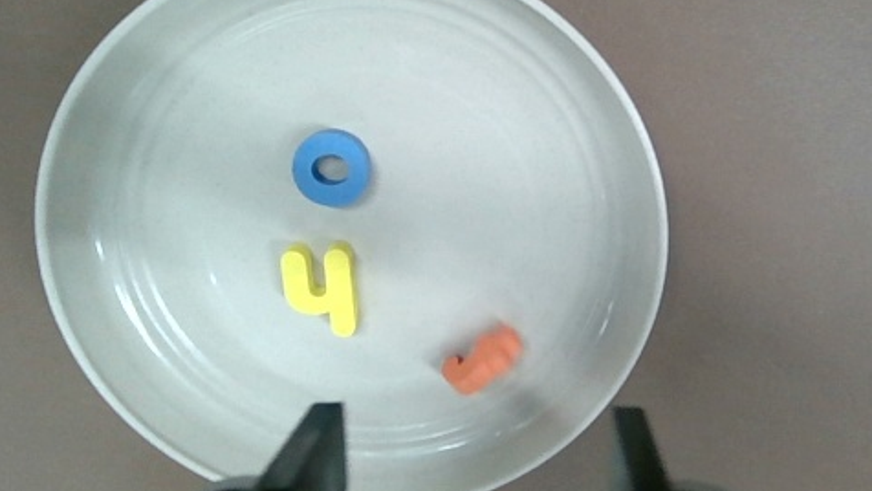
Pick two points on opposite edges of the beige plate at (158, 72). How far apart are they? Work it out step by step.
Real span ≈ 19.8 cm
Edge pixels: (45, 143), (661, 303)
Span in pixels = sqrt((661 - 45)^2 + (303 - 143)^2) = 636 px
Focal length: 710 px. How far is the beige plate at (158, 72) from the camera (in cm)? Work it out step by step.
Distance = focal length * real span / span in pixels = 710 * 19.8 / 636 = 22.1 cm
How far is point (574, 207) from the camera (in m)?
0.247
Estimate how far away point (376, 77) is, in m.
0.231
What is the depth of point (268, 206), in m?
0.241
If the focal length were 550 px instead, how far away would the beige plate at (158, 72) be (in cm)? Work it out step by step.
Distance = focal length * real span / span in pixels = 550 * 19.8 / 636 = 17.1 cm
